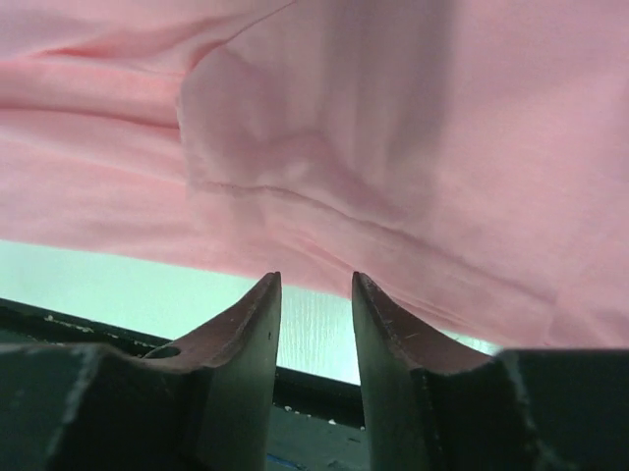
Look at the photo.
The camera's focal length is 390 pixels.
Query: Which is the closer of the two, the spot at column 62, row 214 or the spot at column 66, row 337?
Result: spot at column 62, row 214
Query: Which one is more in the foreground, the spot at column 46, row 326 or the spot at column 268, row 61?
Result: spot at column 268, row 61
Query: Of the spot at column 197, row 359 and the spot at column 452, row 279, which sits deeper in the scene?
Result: spot at column 452, row 279
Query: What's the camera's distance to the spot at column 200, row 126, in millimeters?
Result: 186
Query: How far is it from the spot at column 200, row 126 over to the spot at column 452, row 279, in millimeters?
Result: 142
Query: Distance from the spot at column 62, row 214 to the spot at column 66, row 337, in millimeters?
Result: 132
